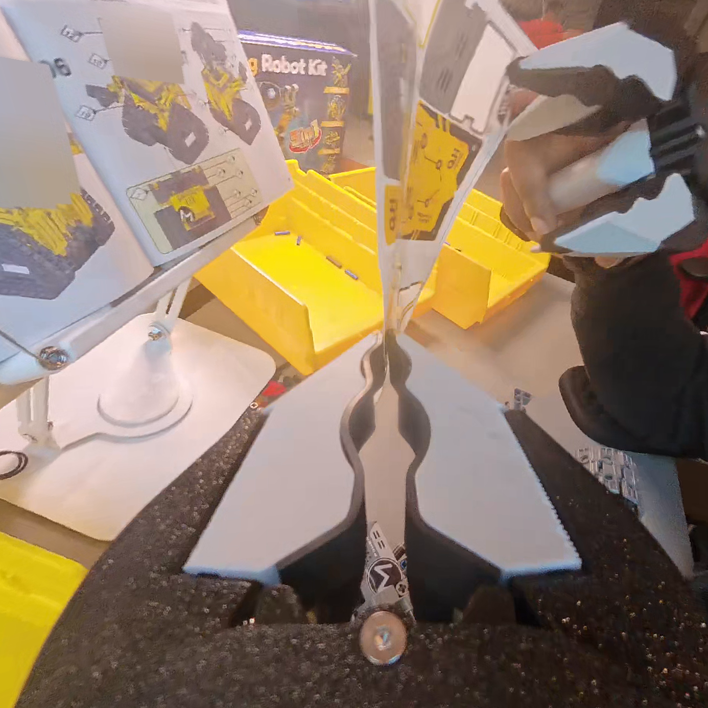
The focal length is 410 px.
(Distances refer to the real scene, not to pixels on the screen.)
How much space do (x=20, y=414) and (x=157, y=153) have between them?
0.669 ft

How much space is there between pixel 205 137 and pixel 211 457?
28.7cm

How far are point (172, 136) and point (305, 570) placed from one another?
0.296 metres

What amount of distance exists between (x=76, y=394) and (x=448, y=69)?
389 mm

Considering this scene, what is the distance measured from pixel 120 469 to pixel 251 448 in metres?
0.315

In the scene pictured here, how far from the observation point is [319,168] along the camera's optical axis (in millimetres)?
736

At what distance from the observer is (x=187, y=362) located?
442 millimetres

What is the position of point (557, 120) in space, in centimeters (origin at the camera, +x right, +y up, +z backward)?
(9.8, 11.0, -19.4)

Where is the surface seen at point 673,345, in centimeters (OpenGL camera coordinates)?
(30.3, 0.7, -36.0)

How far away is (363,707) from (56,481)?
37.0 centimetres

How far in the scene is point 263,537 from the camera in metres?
0.069

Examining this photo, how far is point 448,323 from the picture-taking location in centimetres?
57.2

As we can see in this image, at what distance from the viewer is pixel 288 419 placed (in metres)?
0.096

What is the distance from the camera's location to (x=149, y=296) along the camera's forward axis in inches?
10.22

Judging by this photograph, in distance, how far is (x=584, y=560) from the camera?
2.37 inches

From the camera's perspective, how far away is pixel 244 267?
1.399ft

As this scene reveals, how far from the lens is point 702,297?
0.986 m

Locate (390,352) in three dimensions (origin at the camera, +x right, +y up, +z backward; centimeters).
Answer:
(1.2, 0.0, -12.4)
